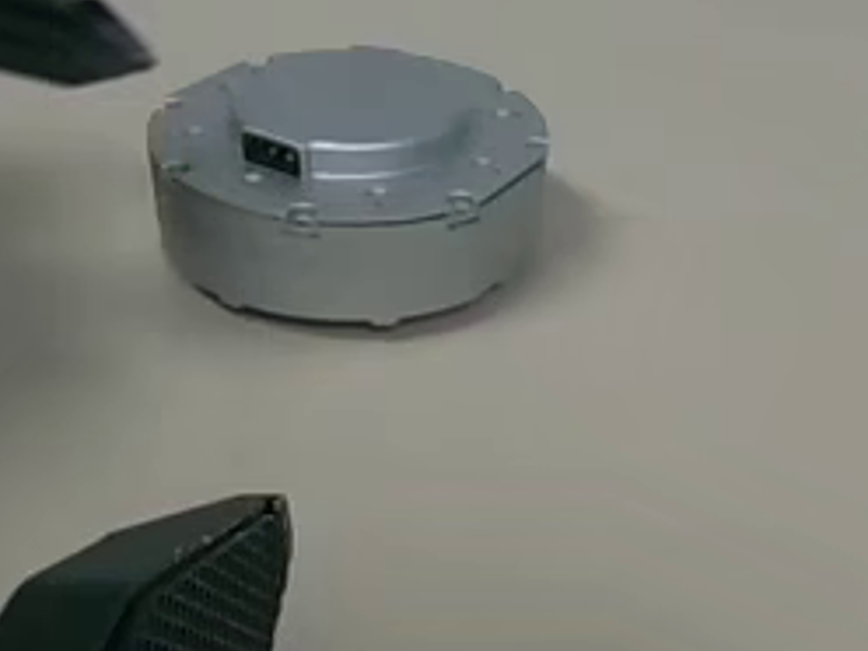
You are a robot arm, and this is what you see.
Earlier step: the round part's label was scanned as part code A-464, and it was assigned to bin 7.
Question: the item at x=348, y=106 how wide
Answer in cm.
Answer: roughly 8.6 centimetres

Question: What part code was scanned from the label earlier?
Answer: Part code A-464

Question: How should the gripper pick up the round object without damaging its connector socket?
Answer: Grip it firmly by its curved outer sides and keep the fingers clear of the socket.

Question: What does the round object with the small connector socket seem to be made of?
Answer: It seems to be made of metal.

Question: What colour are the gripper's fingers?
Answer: The gripper's fingers are black or very dark.

